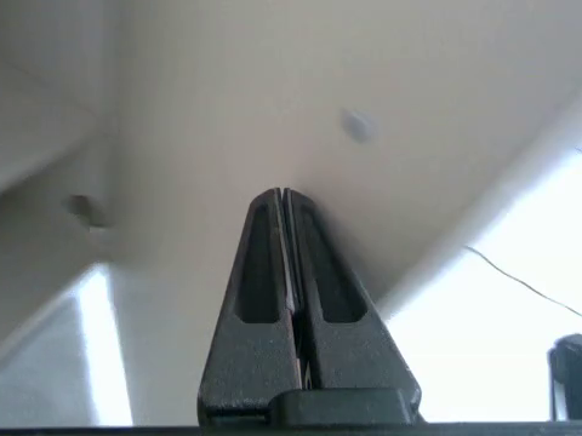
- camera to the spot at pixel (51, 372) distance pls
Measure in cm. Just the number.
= 61.6
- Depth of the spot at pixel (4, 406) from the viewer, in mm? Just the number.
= 558
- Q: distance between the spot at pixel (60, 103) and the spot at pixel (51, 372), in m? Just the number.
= 0.447
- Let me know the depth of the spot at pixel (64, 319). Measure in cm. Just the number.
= 67.4
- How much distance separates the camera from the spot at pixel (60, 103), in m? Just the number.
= 0.450
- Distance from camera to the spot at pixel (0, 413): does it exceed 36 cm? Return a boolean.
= True
